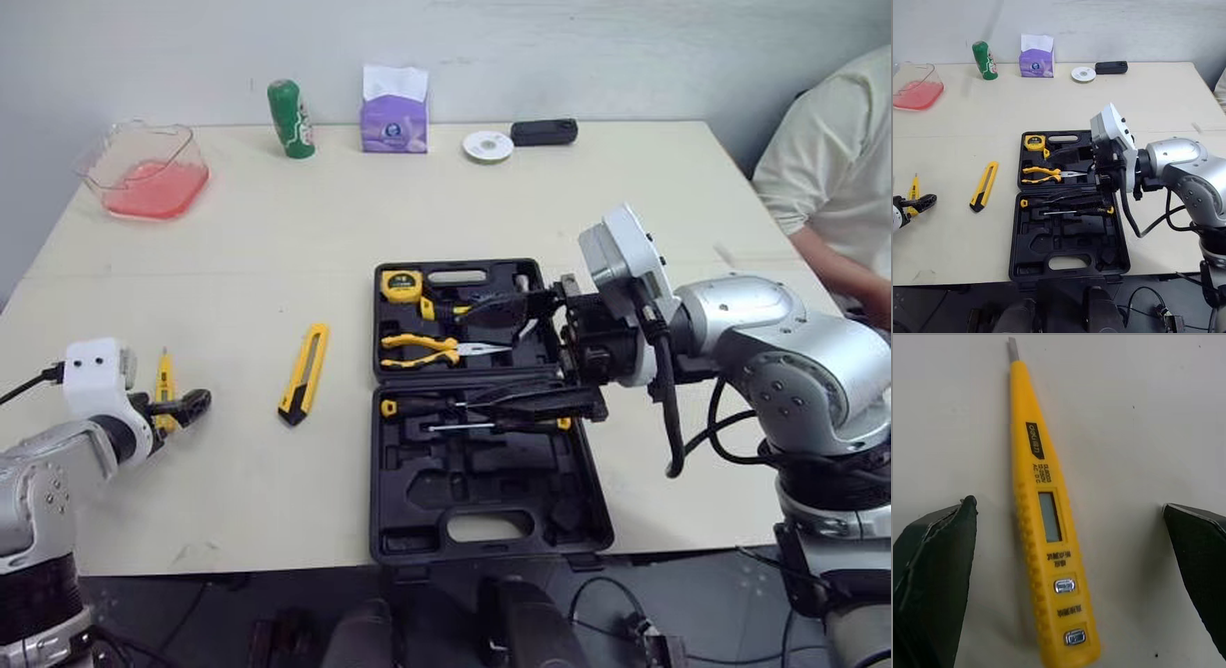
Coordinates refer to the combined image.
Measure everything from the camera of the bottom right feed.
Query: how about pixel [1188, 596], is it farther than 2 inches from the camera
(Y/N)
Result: Y
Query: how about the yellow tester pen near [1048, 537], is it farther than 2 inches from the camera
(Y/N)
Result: Y
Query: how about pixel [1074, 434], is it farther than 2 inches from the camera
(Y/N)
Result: Y
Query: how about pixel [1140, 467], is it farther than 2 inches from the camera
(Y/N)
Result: Y
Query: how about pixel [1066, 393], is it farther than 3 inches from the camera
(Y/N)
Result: Y
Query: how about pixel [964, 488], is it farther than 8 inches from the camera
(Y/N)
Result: N
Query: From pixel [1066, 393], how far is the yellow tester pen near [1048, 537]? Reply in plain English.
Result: Roughly 2.5 inches in a straight line.
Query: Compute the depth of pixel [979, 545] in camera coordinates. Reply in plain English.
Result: Its depth is about 3.8 inches.
